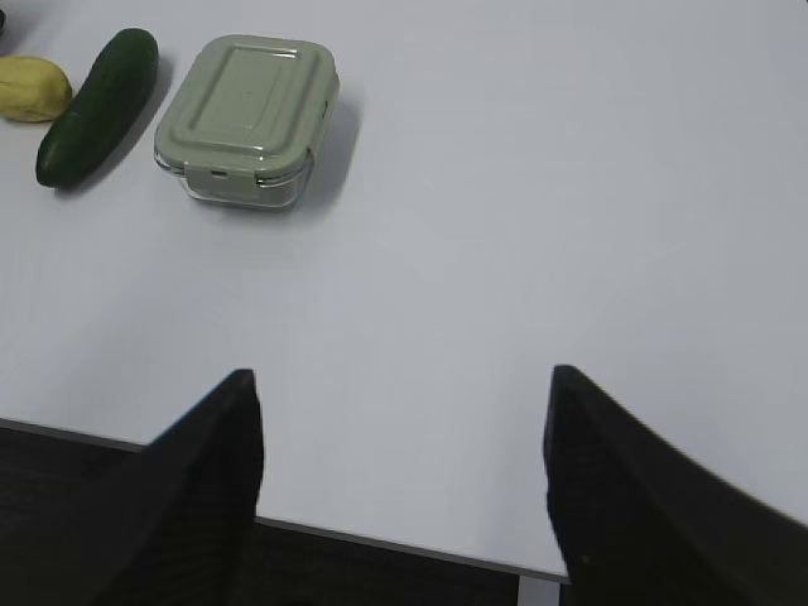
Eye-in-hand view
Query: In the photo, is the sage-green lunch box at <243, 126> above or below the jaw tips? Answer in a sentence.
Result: The sage-green lunch box at <243, 126> appears above the jaw tips in the photo.
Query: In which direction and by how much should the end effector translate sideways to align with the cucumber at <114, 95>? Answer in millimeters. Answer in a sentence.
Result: Measured left/right from the fingertips, the cucumber at <114, 95> sits 205 millimeters to the left.
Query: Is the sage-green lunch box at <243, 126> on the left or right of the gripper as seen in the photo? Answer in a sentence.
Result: Compared with the jaws, the sage-green lunch box at <243, 126> is off to the left.
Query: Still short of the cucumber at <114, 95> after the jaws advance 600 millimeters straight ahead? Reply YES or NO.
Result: NO
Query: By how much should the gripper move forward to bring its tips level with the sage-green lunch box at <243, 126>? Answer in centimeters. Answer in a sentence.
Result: Along where the gripper points, the separation between its tips and the sage-green lunch box at <243, 126> is 31.9 centimeters.
